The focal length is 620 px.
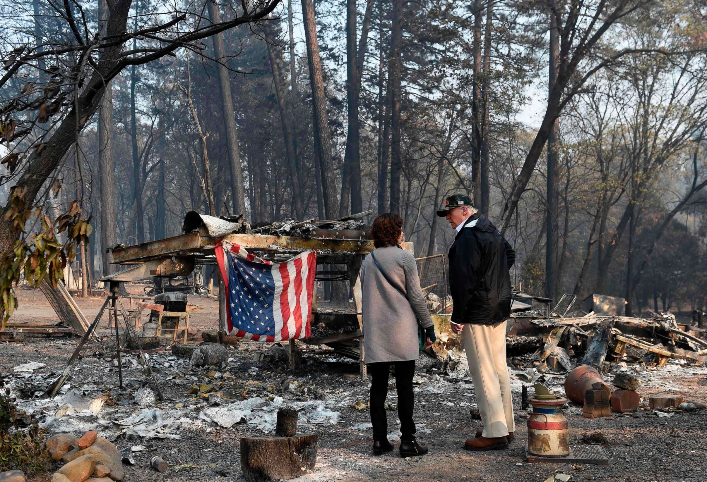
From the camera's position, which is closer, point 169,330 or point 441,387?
point 441,387

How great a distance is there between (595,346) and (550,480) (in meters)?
7.13

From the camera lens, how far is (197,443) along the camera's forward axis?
6274mm

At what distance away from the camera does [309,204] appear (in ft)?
139

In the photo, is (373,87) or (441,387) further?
(373,87)

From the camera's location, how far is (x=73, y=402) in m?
7.53

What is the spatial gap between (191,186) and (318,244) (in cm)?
3219

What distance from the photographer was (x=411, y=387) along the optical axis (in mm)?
5125

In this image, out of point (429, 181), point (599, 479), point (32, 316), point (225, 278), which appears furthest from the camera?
point (429, 181)

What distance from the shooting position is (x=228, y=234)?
827 cm

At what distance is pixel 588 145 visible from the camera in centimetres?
2684

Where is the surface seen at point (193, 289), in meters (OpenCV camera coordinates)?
(-7.48, 2.24, 29.07)

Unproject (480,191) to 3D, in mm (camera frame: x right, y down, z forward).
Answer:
(5761, -2245, 28362)

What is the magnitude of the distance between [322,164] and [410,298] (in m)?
18.8

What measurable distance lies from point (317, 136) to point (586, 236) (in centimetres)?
3183

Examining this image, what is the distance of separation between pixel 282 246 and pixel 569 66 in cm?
1070

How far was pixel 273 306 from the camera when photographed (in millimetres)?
8842

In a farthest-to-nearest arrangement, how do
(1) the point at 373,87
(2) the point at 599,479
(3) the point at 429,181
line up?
1. (3) the point at 429,181
2. (1) the point at 373,87
3. (2) the point at 599,479

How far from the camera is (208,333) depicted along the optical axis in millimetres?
14103

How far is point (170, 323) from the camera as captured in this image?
15527 millimetres

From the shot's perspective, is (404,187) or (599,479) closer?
(599,479)

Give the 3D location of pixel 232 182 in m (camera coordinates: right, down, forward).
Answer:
(-5.35, -2.57, 27.54)

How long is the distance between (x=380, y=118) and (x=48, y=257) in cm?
2792
